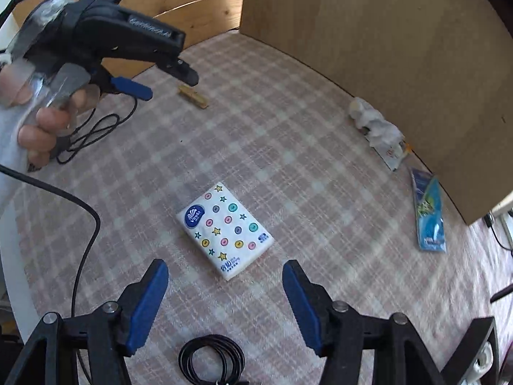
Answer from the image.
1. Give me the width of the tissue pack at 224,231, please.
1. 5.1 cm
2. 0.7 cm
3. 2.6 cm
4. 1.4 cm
1. 5.1 cm
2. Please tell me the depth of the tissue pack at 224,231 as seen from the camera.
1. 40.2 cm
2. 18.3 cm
2. 18.3 cm
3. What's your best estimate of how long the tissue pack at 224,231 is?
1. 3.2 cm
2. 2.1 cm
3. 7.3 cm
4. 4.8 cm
3. 7.3 cm
